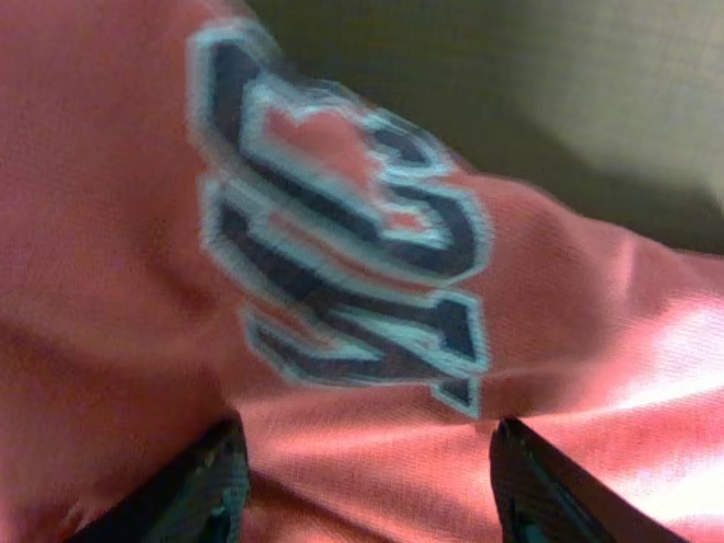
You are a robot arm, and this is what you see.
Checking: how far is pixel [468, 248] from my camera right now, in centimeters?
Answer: 8.7 centimeters.
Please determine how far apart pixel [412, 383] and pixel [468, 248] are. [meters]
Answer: 0.029 meters.
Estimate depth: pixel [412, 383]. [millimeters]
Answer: 96 millimeters.
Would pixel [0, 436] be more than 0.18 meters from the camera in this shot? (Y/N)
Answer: N.
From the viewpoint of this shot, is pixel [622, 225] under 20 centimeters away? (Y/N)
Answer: Y.
